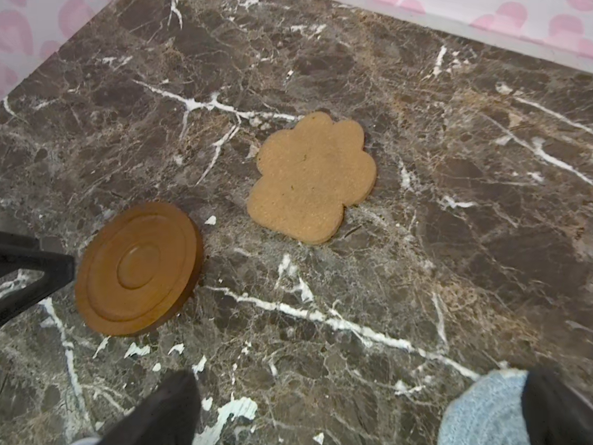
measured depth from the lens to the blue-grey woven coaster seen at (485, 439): 0.218 meters.
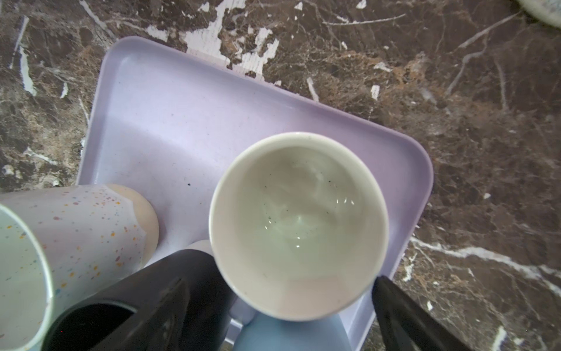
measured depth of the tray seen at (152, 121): 0.195 meters.
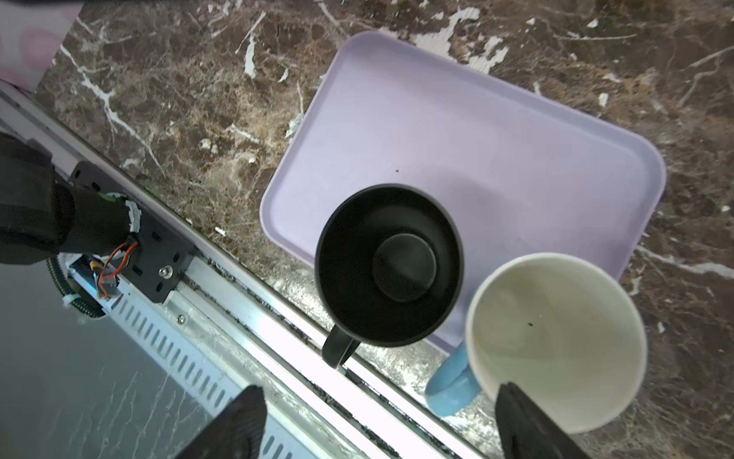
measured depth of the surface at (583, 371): 0.156 meters.
